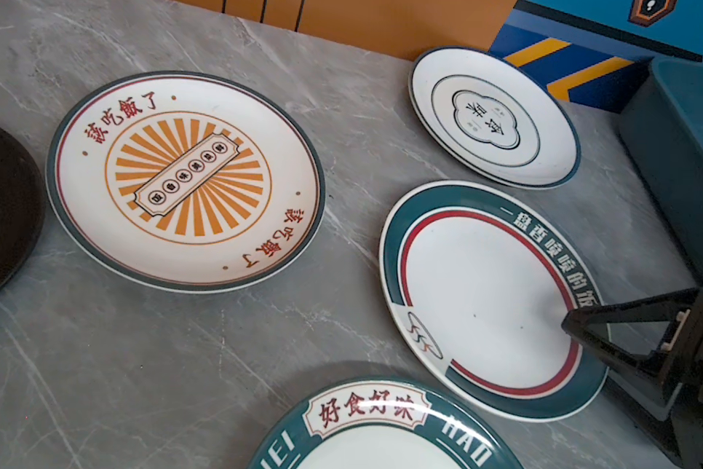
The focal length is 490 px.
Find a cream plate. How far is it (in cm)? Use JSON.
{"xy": [186, 180], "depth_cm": 33.7}
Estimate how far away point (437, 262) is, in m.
0.370
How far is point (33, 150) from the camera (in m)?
0.323
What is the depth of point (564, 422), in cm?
32.8
